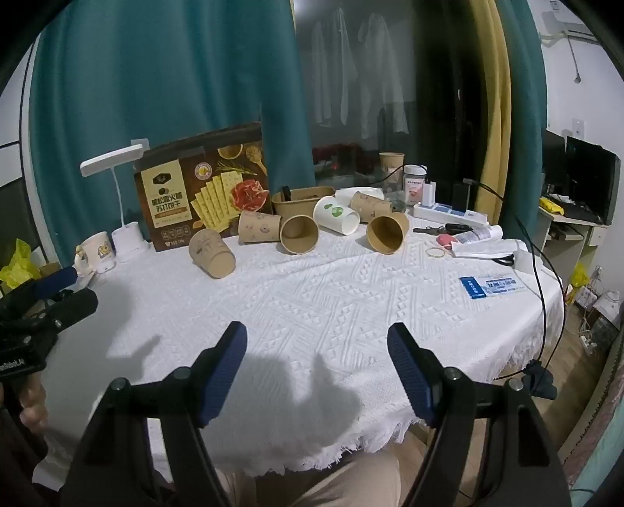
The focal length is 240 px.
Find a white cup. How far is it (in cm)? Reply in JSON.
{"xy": [330, 213], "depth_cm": 49.2}
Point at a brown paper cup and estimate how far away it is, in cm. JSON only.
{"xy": [209, 250], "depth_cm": 38.4}
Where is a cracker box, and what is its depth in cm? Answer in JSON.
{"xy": [194, 183], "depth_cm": 48.1}
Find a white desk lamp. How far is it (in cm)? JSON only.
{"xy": [128, 240], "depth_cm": 51.5}
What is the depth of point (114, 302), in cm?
34.7
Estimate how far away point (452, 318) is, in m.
0.268
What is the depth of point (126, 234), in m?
0.506
